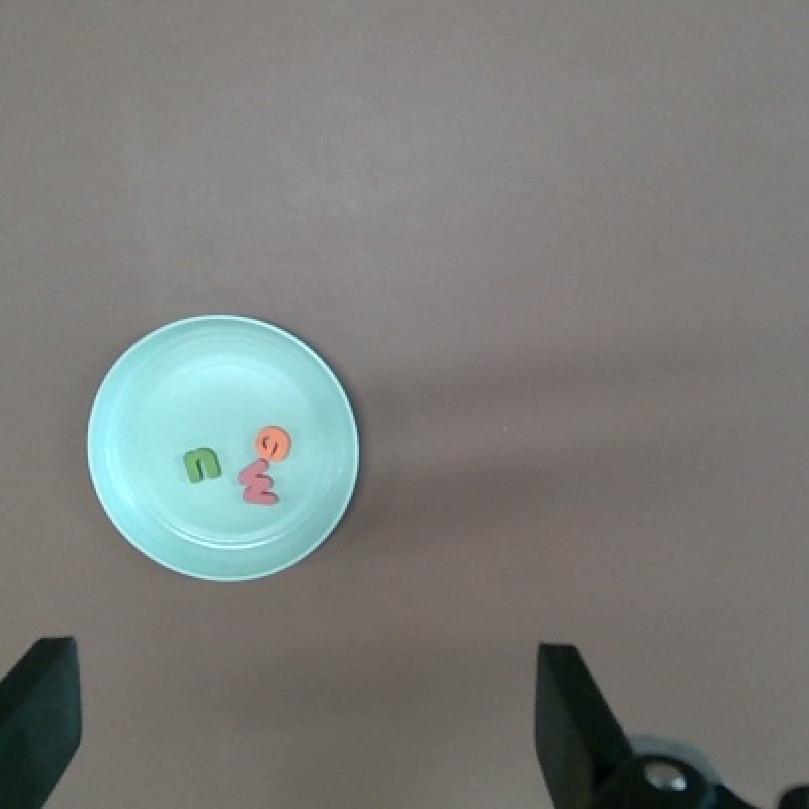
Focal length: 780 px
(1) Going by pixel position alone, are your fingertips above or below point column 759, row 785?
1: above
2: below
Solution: 1: above
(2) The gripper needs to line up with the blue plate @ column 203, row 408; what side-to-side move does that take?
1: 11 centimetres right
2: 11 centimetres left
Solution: 2: 11 centimetres left
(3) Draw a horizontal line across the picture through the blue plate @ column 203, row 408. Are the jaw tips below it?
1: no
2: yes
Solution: 2: yes
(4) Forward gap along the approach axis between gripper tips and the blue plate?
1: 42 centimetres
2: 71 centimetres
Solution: 1: 42 centimetres
